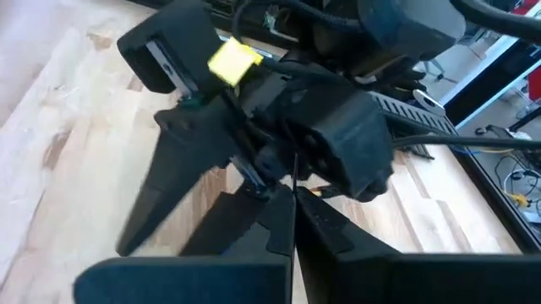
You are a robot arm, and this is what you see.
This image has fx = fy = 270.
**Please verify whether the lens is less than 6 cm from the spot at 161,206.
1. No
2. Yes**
1.

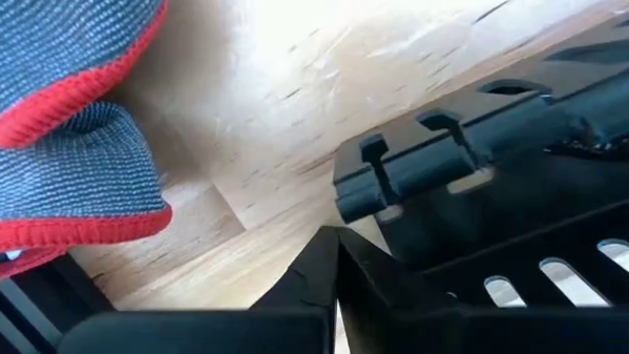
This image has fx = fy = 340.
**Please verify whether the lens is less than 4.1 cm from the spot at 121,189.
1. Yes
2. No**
2.

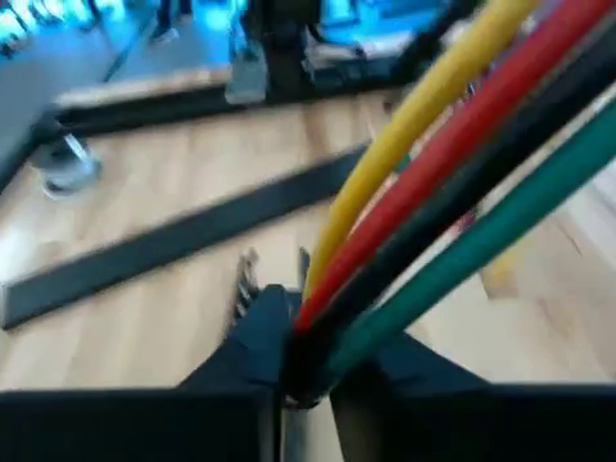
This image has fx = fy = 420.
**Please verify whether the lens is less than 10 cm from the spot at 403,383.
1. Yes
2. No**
1.

